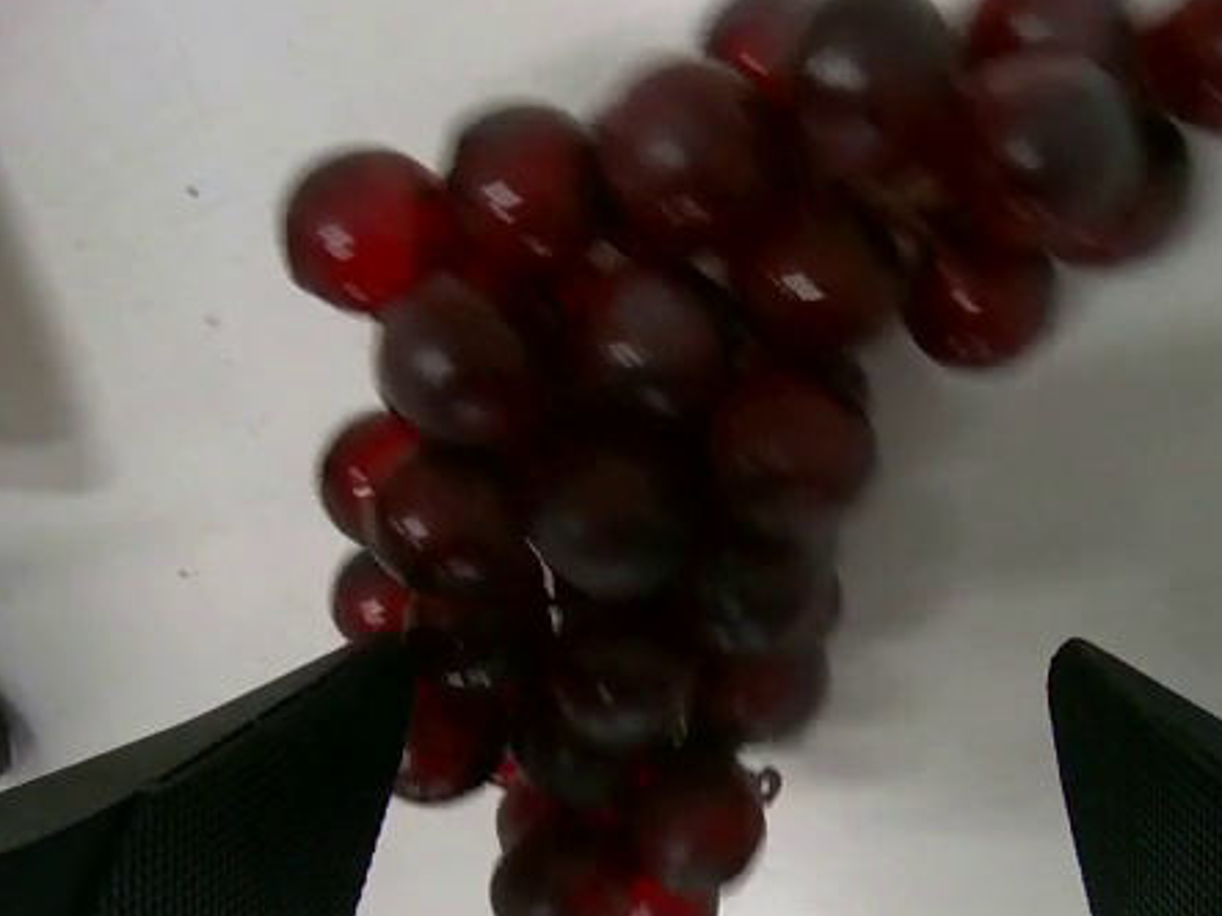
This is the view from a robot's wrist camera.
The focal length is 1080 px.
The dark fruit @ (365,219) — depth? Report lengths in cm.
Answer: 12 centimeters
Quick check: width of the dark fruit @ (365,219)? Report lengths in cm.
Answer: 2 centimeters
